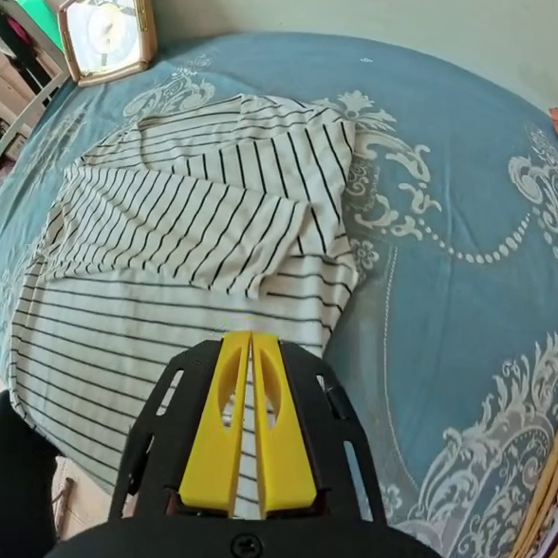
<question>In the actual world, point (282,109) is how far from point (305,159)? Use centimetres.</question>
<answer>~14.8 cm</answer>
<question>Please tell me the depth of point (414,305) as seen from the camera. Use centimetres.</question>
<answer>~31.8 cm</answer>
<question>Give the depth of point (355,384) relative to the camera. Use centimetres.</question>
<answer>~29.0 cm</answer>
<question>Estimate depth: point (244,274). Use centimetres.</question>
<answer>~35.1 cm</answer>
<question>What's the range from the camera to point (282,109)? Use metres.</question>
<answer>~0.472 m</answer>
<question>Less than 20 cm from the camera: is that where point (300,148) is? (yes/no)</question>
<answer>No</answer>
